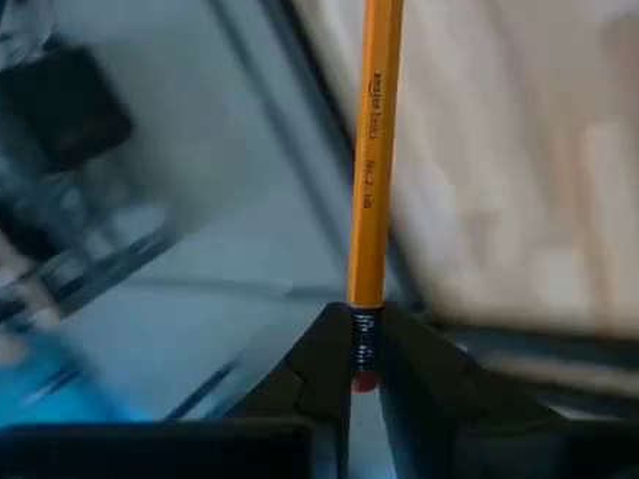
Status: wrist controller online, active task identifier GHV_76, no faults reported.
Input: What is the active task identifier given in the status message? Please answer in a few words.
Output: GHV_76
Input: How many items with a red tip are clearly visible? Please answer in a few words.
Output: Only one item
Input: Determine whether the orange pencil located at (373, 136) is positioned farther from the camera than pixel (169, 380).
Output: No.
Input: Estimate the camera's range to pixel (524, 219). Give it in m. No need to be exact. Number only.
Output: 0.3
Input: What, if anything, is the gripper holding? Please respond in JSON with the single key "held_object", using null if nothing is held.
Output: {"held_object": "orange pencil"}
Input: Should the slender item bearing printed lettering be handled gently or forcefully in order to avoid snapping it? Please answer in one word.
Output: Gently
